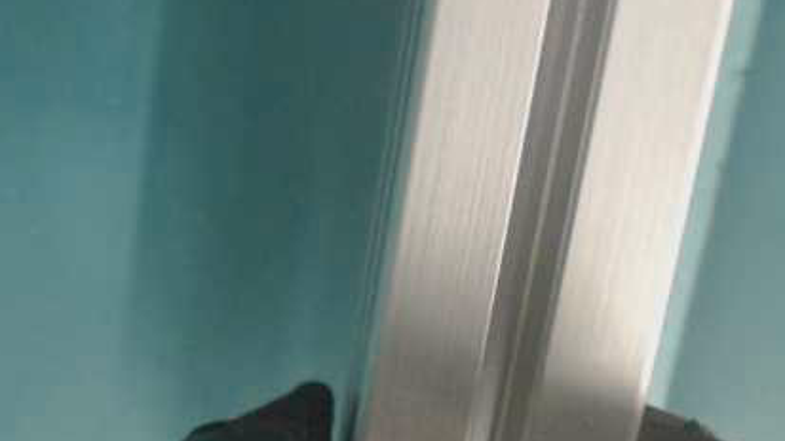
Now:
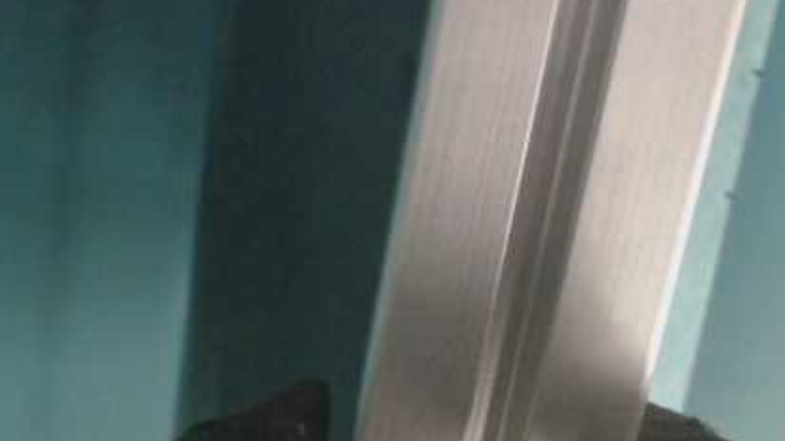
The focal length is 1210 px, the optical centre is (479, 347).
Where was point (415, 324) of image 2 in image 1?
moved
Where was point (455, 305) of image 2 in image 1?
moved
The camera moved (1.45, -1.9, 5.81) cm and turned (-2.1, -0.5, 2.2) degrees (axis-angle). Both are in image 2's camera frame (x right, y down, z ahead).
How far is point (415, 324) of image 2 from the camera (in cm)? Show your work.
In image 1: it moved, so can't triangulate
Estimated depth ≈ 11.5 cm
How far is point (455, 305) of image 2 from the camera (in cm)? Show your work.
In image 1: it moved, so can't triangulate
Estimated depth ≈ 11.6 cm
